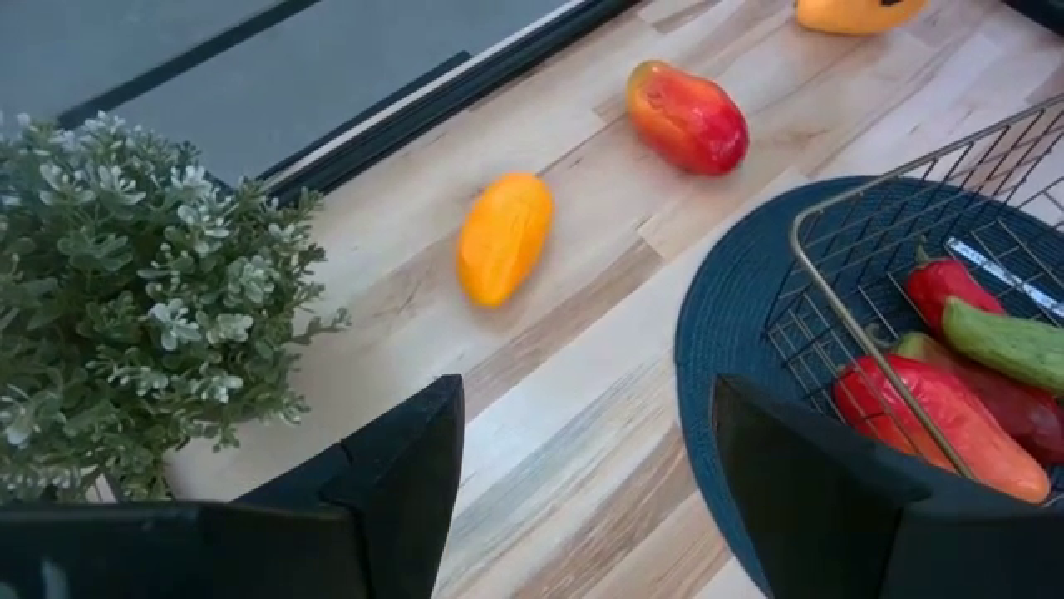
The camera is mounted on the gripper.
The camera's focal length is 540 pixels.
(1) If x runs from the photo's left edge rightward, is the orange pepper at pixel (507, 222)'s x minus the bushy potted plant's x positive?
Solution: Yes
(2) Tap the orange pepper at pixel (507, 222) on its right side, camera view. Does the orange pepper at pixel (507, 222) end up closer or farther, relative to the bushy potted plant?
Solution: Closer
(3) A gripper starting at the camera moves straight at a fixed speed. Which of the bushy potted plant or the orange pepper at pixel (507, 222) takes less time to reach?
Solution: The bushy potted plant
